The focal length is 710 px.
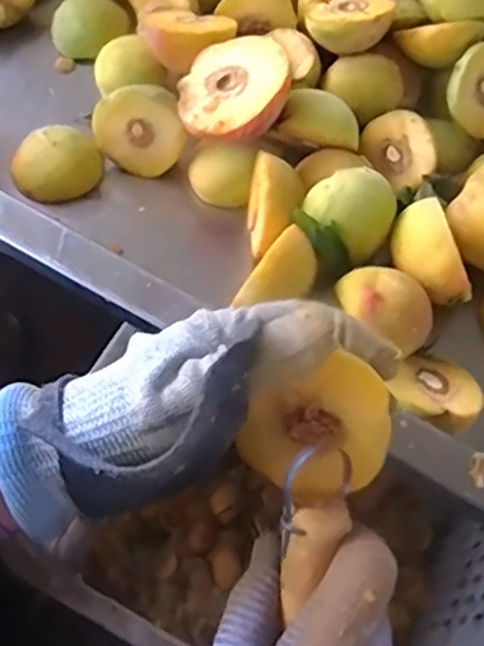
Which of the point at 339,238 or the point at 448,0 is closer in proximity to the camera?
the point at 339,238

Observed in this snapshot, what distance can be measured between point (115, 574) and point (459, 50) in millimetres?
560

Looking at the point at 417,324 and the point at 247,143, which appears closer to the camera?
the point at 417,324

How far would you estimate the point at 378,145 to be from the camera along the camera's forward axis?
479 millimetres

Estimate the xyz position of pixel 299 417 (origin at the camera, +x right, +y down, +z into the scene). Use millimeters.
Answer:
(24, 40, 301)

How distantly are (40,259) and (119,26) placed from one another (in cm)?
23.2

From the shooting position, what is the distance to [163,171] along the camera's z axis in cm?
48.5

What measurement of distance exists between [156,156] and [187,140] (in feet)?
0.08

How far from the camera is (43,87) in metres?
0.57

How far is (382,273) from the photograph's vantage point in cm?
41.3

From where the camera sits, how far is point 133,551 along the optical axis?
0.72 metres

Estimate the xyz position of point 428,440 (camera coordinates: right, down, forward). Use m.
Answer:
(0.096, 0.060, 0.367)

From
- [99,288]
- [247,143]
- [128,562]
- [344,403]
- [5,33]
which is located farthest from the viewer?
[128,562]

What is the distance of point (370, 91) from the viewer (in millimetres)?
487

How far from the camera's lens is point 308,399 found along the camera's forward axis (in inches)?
11.68

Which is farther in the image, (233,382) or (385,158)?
(385,158)

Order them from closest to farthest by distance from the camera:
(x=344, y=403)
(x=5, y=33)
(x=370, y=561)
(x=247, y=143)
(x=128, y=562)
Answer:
(x=370, y=561), (x=344, y=403), (x=247, y=143), (x=5, y=33), (x=128, y=562)

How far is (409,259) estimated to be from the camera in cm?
42.6

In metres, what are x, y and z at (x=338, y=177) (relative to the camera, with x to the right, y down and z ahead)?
(0.058, -0.087, 0.427)

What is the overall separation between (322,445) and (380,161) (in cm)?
24.5

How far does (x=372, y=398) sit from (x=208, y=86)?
0.25 m

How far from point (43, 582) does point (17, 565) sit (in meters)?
0.02

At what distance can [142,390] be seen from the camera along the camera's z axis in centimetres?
27.2
